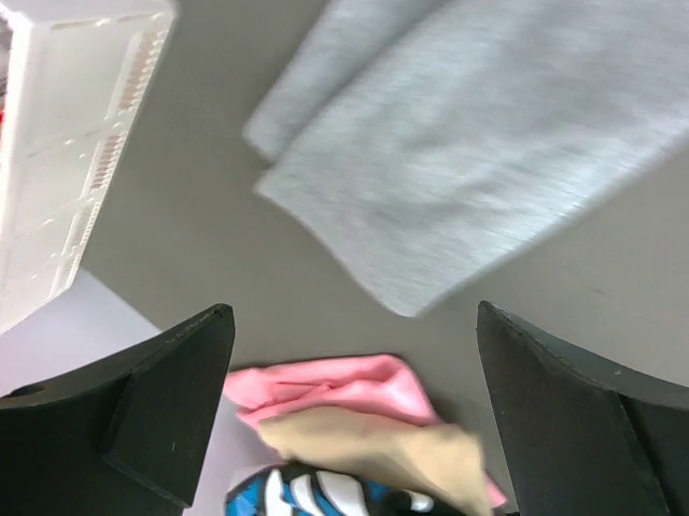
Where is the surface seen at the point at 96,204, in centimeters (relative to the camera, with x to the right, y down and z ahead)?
(-20.1, -4.3, 33.1)

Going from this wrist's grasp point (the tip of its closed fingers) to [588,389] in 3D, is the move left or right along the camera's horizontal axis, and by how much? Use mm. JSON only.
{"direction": "right", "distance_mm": 43}

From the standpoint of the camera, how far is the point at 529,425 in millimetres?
103

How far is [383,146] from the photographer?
0.749 ft

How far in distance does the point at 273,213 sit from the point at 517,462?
21.3 centimetres

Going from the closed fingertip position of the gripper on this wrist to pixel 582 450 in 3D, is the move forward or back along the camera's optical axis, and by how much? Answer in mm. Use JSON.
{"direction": "back", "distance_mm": 71}

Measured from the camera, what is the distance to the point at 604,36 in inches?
6.64

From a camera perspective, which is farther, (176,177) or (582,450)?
(176,177)

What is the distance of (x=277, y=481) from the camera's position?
344 millimetres

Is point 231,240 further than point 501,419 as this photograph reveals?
Yes

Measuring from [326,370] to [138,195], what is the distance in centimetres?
20.1

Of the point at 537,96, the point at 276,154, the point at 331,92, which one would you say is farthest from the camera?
the point at 276,154

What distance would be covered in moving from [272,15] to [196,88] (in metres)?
0.07

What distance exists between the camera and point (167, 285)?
369 mm

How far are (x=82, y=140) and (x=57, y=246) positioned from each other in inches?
4.91

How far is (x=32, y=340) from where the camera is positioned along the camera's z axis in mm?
399

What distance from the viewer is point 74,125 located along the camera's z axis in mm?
230

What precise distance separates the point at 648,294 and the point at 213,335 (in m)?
0.22

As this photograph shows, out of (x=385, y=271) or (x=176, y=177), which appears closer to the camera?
(x=385, y=271)

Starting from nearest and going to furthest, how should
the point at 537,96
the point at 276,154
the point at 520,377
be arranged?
the point at 520,377, the point at 537,96, the point at 276,154

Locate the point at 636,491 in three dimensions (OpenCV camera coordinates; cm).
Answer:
(4.6, 3.7, 6.6)

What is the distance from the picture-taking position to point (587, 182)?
0.20m

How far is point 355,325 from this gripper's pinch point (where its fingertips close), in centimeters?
16.6

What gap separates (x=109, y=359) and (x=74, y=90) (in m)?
0.18

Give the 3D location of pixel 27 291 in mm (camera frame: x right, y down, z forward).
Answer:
(-269, 28, 346)

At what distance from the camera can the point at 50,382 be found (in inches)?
3.18

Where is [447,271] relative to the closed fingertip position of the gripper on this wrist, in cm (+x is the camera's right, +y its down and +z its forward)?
(5.6, -1.2, 9.6)
